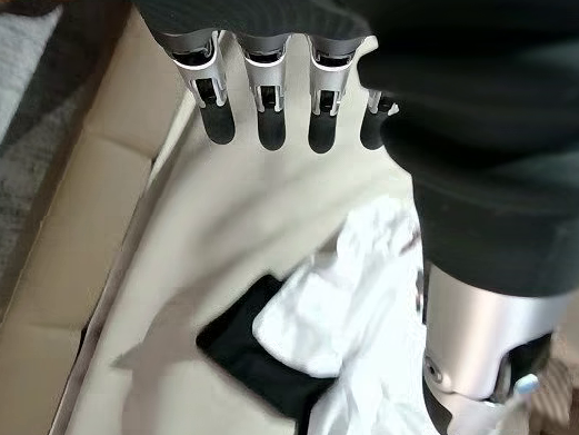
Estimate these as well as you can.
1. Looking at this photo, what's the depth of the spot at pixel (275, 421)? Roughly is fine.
37 cm
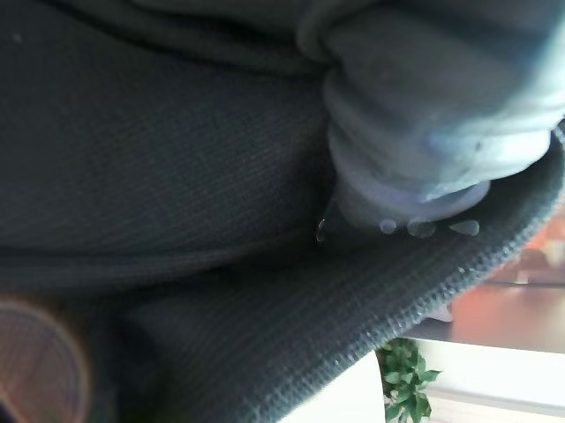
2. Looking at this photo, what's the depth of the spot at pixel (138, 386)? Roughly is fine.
6 cm
